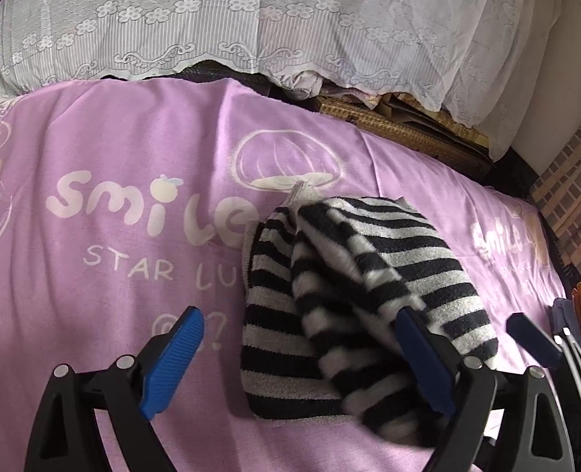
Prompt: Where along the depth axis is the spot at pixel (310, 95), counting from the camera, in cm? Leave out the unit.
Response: 52.6

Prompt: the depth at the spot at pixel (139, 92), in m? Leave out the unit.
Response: 0.337

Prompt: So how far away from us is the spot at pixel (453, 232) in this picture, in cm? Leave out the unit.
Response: 38.3

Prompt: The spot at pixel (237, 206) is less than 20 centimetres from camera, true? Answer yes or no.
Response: no

